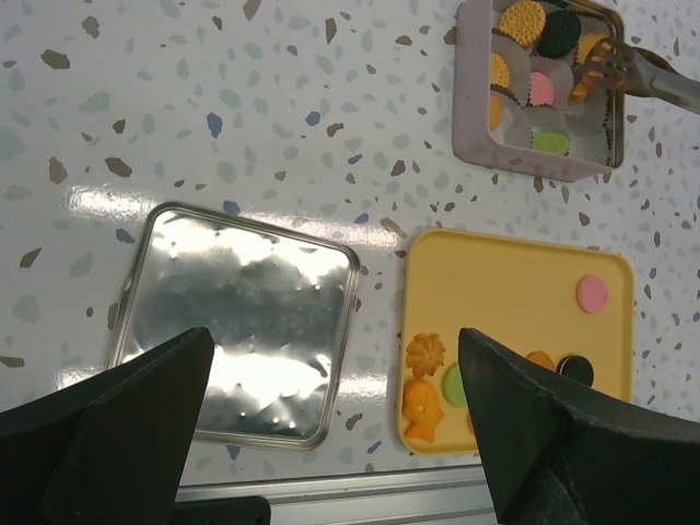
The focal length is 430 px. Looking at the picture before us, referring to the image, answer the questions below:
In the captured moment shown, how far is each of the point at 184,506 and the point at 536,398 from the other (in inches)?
13.69

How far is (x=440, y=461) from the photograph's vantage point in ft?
1.388

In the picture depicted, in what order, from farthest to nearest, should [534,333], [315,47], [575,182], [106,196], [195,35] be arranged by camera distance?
[575,182], [534,333], [315,47], [195,35], [106,196]

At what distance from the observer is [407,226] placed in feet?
1.390

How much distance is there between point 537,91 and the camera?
465mm

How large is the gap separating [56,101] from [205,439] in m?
0.291

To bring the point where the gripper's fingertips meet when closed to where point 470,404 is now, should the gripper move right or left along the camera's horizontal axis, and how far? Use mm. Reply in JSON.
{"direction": "right", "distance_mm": 44}

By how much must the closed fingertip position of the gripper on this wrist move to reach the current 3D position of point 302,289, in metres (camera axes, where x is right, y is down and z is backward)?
(-0.041, -0.004, -0.235)

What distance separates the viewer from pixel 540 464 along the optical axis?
8.5cm

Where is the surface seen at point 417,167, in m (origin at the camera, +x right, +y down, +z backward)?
(0.061, -0.099, -0.431)

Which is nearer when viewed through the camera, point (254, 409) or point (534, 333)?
point (254, 409)

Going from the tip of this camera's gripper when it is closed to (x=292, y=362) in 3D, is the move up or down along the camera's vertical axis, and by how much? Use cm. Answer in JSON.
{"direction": "down", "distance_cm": 6.1}

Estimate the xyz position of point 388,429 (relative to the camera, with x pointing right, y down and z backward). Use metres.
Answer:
(0.030, 0.156, -0.407)

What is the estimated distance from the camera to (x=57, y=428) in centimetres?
7.0

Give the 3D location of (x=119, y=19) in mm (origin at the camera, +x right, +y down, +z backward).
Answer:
(-193, -201, -342)

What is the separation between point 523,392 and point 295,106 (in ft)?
1.170

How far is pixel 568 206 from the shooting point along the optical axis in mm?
498

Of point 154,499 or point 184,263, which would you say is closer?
point 154,499

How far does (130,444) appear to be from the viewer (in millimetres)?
92

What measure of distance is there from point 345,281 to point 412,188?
0.118m

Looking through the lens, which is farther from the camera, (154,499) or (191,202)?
(191,202)

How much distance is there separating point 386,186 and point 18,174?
30.0 centimetres

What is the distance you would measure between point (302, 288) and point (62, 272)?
0.186 metres

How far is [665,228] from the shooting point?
556mm

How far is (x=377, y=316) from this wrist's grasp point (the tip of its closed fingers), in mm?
263

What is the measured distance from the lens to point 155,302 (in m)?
0.342

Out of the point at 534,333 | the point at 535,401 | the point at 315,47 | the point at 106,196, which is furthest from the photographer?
the point at 534,333
